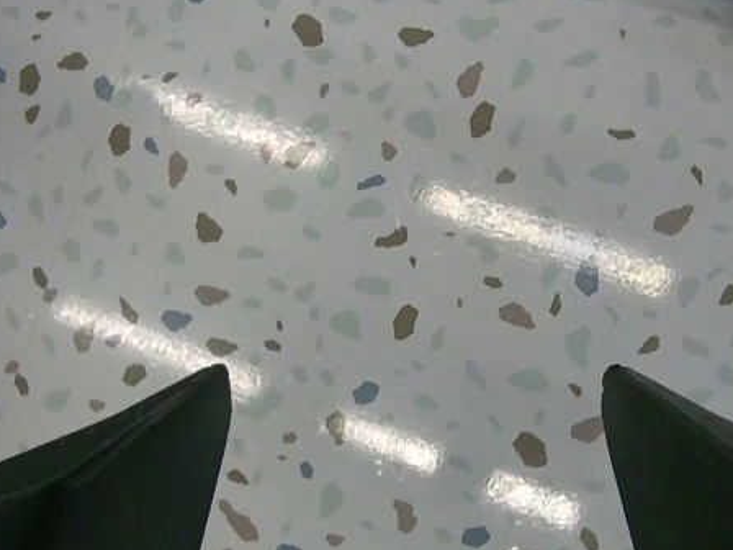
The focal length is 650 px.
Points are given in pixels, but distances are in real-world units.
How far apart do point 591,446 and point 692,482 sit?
0.847 ft

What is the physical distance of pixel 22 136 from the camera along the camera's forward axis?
41.3 cm

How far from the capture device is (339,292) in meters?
0.368

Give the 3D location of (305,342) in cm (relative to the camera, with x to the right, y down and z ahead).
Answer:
(-3.5, 3.9, 37.1)

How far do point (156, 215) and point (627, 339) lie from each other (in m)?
0.279

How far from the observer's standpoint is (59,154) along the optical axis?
0.407m

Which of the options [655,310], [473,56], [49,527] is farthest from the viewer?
[473,56]

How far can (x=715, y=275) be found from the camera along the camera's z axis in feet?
1.068

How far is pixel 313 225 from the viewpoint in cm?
37.3

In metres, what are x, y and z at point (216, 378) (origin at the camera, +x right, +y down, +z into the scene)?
(-0.032, 0.023, 0.141)

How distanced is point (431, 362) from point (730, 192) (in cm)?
18.4

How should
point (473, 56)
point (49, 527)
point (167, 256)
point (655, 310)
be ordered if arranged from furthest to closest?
point (167, 256) → point (473, 56) → point (655, 310) → point (49, 527)

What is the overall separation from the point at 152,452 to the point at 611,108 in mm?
309

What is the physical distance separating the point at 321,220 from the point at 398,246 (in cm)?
4.7

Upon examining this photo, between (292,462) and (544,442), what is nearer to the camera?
(544,442)

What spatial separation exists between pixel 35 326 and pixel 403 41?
27.9 cm

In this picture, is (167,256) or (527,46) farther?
(167,256)

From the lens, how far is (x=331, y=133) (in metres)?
0.372

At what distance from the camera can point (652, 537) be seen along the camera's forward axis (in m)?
0.112

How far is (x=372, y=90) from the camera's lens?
0.368 m

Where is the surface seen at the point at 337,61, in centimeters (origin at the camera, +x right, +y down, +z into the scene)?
(-1.6, -12.1, 37.3)

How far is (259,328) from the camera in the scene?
1.238 feet

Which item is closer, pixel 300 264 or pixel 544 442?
pixel 544 442
